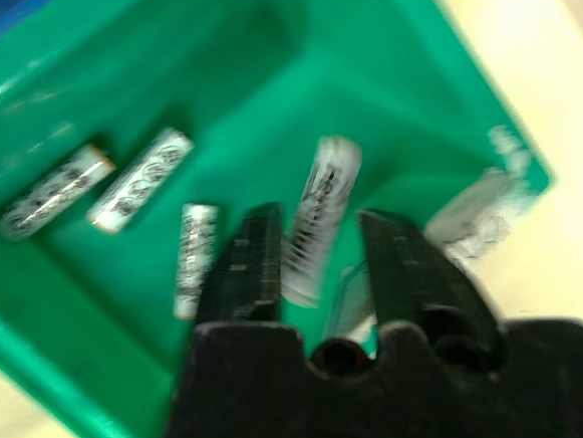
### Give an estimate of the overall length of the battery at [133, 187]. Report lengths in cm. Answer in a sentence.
Along its longest axis, the battery at [133, 187] measures 4.6cm.

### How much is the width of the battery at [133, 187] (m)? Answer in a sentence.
To grasp the battery at [133, 187], the gripper must open about 0.012m.

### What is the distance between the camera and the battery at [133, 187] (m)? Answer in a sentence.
The z-distance from the camera to the battery at [133, 187] is 0.145m.

